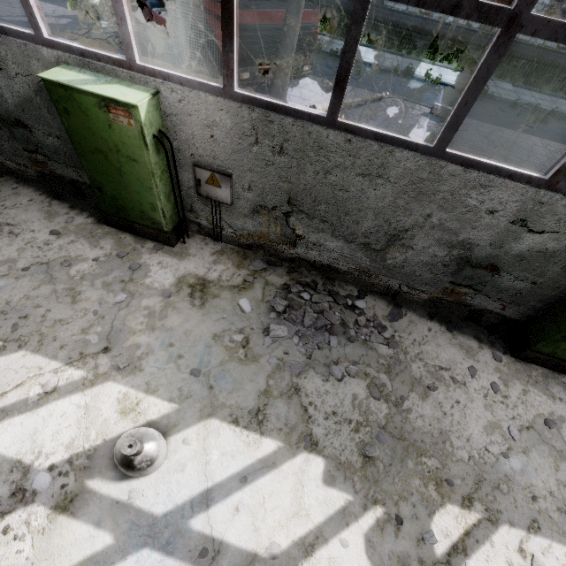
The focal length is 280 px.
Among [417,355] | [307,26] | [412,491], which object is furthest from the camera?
[307,26]

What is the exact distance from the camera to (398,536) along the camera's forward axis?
330 centimetres

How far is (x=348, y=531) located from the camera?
3.26m

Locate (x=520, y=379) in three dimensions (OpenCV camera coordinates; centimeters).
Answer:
(397, 162, 473)

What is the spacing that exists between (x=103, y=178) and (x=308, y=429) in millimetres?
4942

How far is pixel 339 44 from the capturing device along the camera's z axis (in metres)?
15.4

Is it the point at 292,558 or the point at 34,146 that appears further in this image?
the point at 34,146

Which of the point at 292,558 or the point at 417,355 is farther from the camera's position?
the point at 417,355

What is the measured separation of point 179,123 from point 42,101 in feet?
7.68

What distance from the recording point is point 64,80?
3.49 meters

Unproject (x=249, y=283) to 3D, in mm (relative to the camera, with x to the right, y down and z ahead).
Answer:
(-601, 8, 5129)

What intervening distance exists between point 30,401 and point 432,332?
19.9ft

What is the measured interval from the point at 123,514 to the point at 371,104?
530 inches

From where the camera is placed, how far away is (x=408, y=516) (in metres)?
3.43

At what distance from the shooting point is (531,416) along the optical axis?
438 centimetres

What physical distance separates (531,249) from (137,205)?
19.7ft

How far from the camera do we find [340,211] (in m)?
4.30

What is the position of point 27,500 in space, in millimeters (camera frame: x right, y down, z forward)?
(-2750, 2341, 3051)

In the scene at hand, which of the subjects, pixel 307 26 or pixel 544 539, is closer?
pixel 544 539

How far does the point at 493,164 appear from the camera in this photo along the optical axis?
3273mm

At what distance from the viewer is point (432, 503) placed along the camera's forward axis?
3.54m

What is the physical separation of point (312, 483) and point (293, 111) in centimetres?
457

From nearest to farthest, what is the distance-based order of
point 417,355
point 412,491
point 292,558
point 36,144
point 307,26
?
point 292,558, point 412,491, point 417,355, point 36,144, point 307,26
